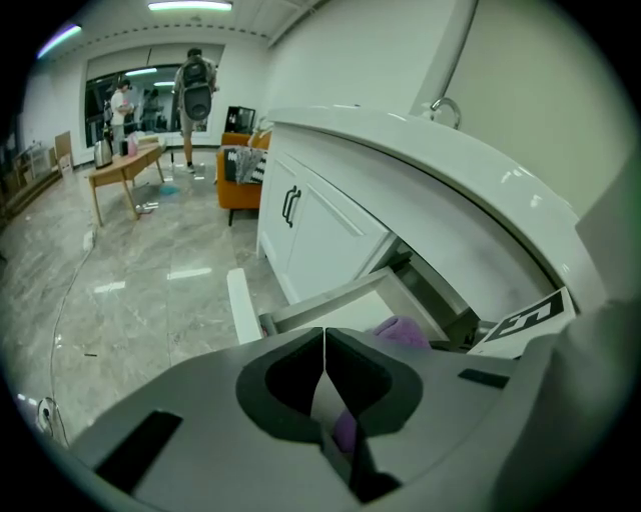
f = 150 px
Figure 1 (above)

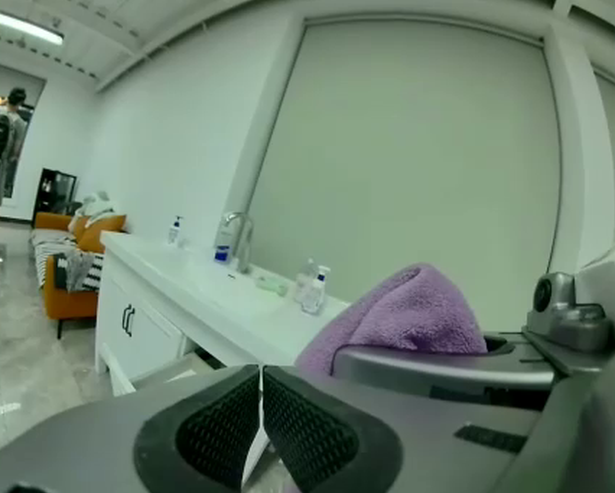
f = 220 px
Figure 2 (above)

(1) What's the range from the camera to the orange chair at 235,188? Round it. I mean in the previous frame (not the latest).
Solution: 86 centimetres.
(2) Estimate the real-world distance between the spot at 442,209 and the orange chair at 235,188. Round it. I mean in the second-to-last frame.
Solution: 107 centimetres.
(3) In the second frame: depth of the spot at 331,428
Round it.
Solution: 6 centimetres.
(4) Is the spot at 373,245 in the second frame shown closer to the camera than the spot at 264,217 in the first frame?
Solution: No.
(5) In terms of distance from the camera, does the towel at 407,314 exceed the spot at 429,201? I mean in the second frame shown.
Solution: No.
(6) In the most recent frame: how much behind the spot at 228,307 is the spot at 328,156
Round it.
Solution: 56 centimetres.
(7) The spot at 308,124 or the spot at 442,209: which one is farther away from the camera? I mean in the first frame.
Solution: The spot at 308,124.
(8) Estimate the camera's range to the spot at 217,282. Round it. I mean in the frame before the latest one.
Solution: 70 centimetres.
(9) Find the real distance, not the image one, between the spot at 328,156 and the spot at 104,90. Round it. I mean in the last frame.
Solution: 442 centimetres.
